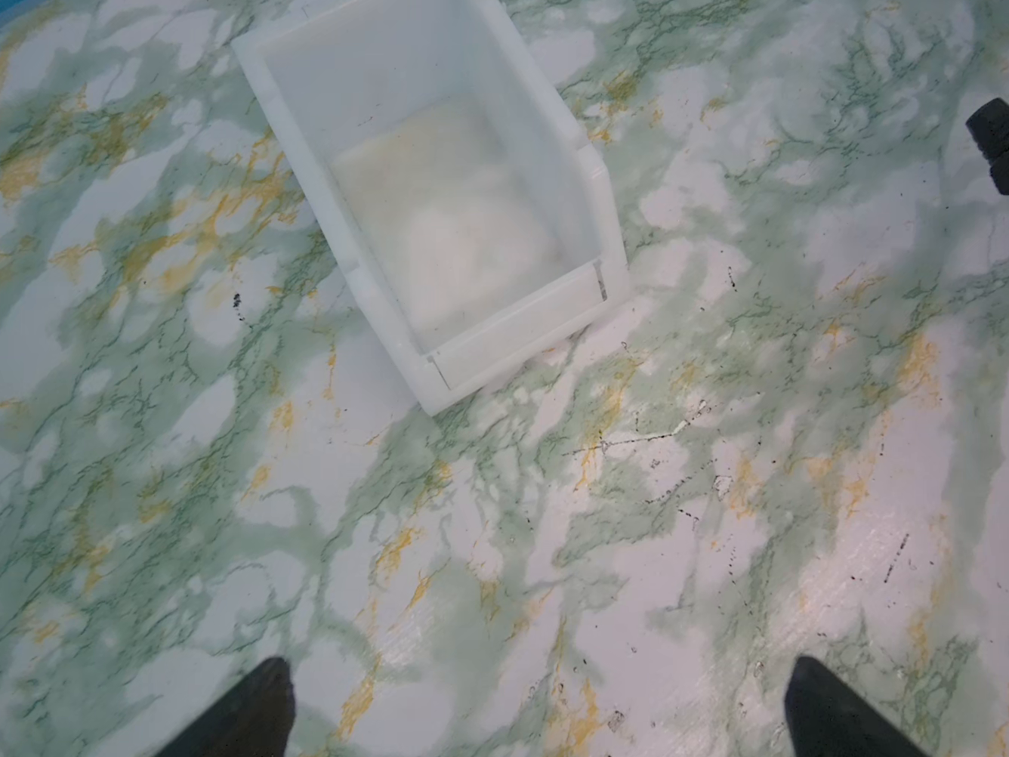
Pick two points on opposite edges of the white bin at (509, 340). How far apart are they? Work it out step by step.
True size ≈ 12.2 cm
Edges: (323, 233), (570, 112)
Size in pixels = √((570 - 323)² + (233 - 112)²) = 275 px
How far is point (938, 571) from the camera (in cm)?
26.5
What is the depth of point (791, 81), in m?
0.33
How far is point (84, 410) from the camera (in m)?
0.28
